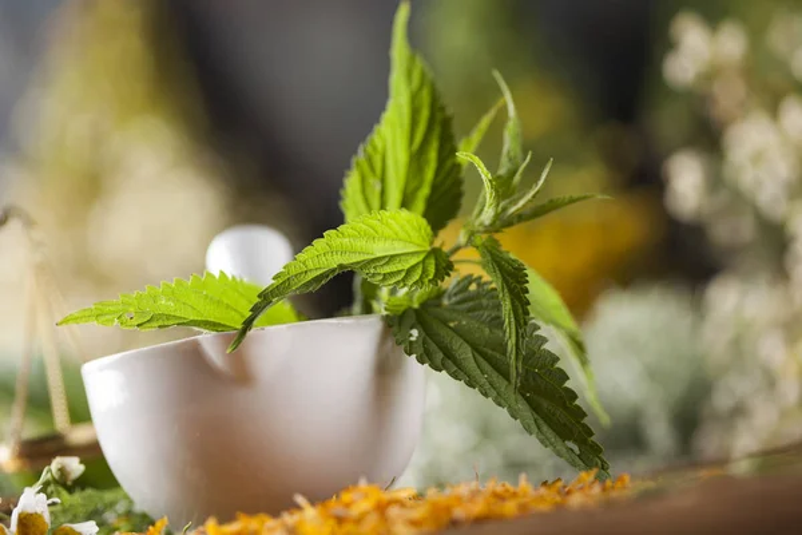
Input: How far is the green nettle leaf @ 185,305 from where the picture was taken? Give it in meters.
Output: approx. 0.388 meters
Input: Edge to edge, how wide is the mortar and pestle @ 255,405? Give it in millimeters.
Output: approx. 97 millimeters
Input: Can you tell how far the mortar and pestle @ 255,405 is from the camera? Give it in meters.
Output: approx. 0.380 meters
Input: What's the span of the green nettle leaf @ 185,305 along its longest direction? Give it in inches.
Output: approx. 2.6 inches
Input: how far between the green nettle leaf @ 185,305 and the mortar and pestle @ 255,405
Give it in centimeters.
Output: approx. 3.7 centimeters
